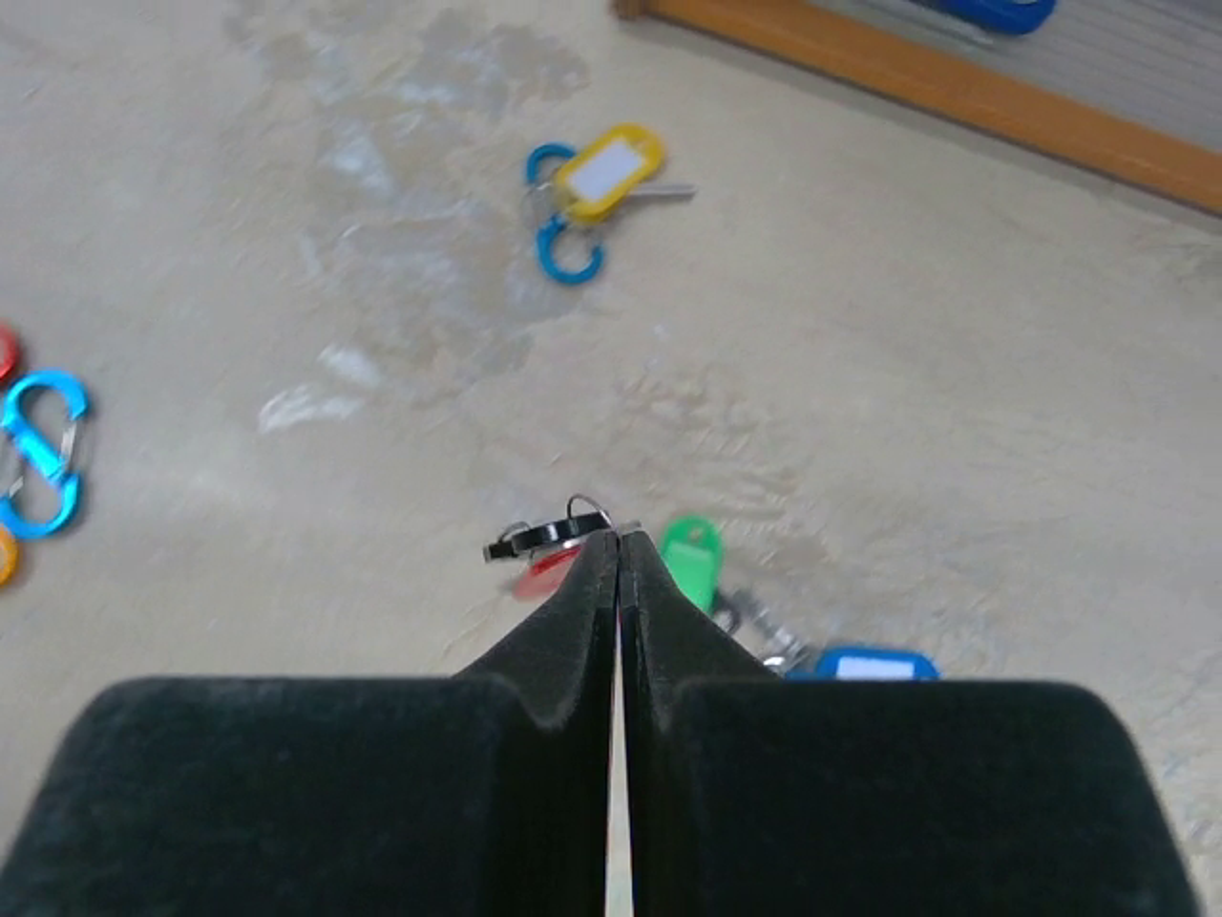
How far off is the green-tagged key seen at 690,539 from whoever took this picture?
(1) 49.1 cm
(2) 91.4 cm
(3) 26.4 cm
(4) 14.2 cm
(3) 26.4 cm
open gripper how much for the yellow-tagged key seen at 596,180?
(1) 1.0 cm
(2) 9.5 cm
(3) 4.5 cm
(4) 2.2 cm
(4) 2.2 cm
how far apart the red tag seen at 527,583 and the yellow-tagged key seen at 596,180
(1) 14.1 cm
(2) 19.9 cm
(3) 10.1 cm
(1) 14.1 cm
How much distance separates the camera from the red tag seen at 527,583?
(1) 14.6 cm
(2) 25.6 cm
(2) 25.6 cm
